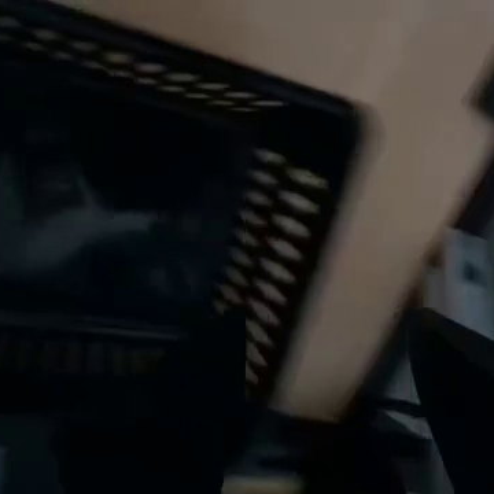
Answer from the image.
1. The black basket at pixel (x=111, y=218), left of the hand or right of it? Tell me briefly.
I'm going with left.
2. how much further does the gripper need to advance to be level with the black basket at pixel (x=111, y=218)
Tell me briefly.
Estimated 3.4 cm.
